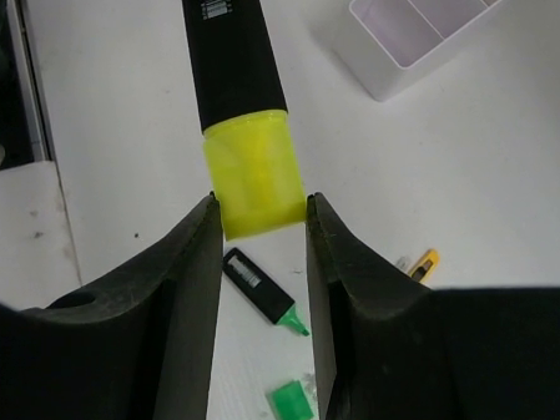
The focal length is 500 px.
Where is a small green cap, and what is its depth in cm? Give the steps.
Pixel: (289, 404)
Edges: (276, 412), (307, 399)
Span in the image = √((307 − 276)² + (412 − 399)²) = 34 px
Real span ≈ 2.7 cm
Distance from the camera = focal length × real span / span in the image = 500 × 2.7 / 34 = 39.7 cm
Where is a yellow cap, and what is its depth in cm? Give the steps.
Pixel: (248, 148)
Edges: (241, 116), (269, 229)
Span in the image = √((269 − 241)² + (229 − 116)²) = 116 px
Real span ≈ 3.3 cm
Distance from the camera = focal length × real span / span in the image = 500 × 3.3 / 116 = 14.2 cm
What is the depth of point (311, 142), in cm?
51.6
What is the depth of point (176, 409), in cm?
7.7
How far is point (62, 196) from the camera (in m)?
0.447
